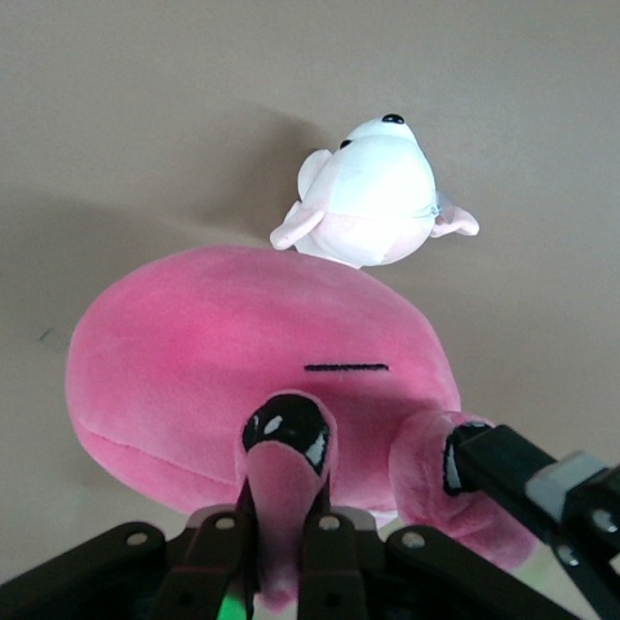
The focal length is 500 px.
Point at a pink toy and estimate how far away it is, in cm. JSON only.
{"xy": [196, 354], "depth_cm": 17.8}
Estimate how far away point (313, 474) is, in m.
0.131
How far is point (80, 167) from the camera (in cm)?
44.1
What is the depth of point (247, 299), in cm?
18.2
